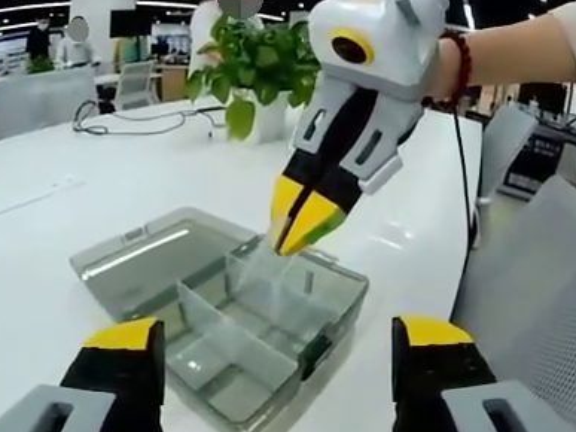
1. From where the camera stands, is pixel (529, 67) or pixel (401, 8) closer?
pixel (401, 8)
2. Pixel (107, 169) vs pixel (72, 37), which is nearer the lens?
pixel (107, 169)
3. What distance is there between pixel (441, 136) and pixel (154, 282) (centimetres)?
104.5
4. depth of pixel (182, 3) relative to pixel (441, 136), how much more
[centimetres]
363.6
